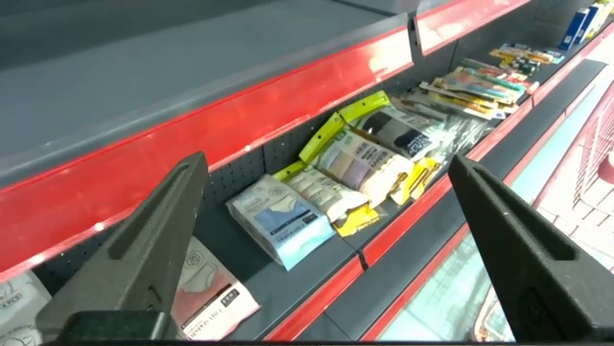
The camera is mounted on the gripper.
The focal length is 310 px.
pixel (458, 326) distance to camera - 1.014 meters
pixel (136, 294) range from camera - 0.076 meters
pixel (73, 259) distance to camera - 0.536 meters
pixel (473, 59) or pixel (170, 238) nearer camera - pixel (170, 238)
